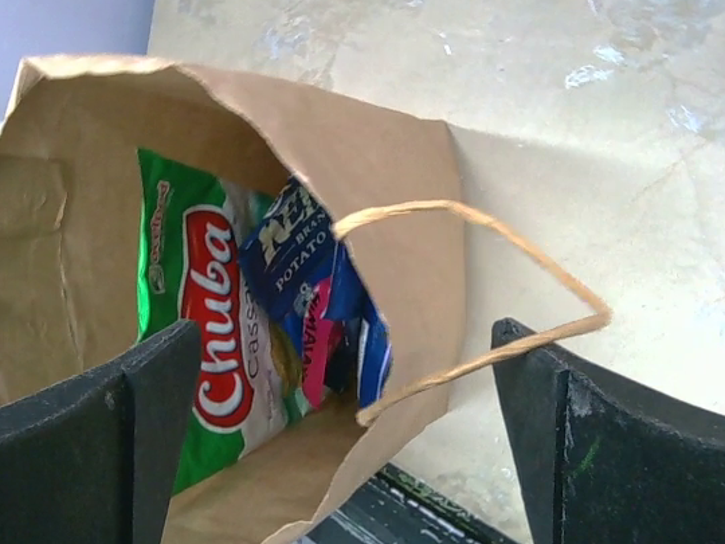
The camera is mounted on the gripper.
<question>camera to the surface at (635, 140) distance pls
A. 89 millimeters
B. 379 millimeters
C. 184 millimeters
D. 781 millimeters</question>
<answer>B</answer>
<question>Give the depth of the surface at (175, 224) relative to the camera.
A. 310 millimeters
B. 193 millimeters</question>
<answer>A</answer>
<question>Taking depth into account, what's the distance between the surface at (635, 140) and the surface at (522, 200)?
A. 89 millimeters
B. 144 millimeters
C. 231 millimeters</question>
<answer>A</answer>
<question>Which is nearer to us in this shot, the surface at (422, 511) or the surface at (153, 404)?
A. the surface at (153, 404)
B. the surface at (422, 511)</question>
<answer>A</answer>
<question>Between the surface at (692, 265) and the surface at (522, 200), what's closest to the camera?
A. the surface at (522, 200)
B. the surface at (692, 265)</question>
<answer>B</answer>
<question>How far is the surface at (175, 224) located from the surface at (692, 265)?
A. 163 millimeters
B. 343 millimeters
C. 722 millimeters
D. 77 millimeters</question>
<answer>B</answer>
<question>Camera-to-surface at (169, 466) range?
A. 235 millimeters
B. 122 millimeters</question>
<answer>B</answer>
